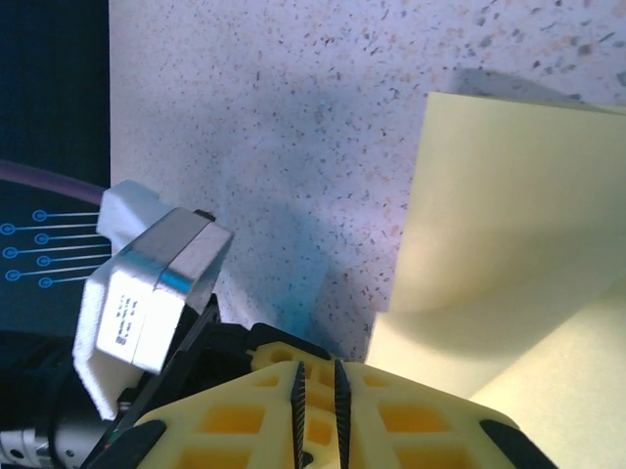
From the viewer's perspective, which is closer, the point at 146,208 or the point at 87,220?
the point at 146,208

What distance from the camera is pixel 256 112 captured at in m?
0.23

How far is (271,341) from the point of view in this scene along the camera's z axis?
175 mm

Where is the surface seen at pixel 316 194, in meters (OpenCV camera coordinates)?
(0.001, -0.022, 0.193)

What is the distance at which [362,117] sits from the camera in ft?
0.54

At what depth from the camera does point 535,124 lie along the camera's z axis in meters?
0.11

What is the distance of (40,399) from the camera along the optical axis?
0.515ft

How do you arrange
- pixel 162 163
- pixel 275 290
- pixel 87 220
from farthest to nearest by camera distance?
pixel 87 220 → pixel 162 163 → pixel 275 290

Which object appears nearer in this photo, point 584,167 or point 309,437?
point 584,167

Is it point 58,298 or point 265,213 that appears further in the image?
point 58,298

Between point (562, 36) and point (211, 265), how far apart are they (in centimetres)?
12.1

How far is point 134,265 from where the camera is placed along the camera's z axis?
0.348 feet

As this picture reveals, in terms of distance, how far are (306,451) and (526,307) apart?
9.0cm

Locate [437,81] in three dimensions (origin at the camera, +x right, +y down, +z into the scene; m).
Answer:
(0.044, -0.056, 0.135)

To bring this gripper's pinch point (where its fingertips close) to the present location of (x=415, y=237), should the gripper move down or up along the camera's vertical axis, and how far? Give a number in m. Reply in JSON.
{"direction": "up", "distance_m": 0.035}

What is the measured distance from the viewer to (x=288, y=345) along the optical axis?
175 mm

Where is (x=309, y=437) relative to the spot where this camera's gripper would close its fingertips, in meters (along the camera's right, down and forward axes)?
(-0.003, 0.041, 0.051)

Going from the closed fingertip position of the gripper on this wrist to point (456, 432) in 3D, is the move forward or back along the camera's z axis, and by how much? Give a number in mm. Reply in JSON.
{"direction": "back", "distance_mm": 33}

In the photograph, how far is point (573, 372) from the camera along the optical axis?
0.11 meters

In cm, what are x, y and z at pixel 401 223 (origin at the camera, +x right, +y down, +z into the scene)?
(3.5, -0.6, 15.3)

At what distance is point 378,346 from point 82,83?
0.56 metres

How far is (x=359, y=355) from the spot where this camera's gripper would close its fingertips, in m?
0.09

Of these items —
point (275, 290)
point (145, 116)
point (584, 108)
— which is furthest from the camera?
point (145, 116)

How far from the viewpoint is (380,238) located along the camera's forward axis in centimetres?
16.2

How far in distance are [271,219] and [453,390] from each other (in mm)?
134

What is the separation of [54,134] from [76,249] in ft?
0.59

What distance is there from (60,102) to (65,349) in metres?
0.48
